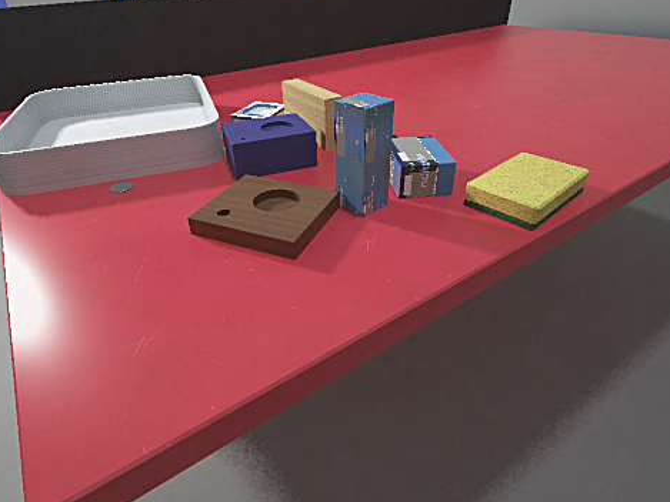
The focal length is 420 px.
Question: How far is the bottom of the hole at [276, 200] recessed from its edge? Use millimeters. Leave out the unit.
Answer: 9

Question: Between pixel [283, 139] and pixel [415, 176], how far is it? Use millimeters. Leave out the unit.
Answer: 155

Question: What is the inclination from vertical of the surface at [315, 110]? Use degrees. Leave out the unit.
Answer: 0

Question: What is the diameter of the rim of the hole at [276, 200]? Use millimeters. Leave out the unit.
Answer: 45

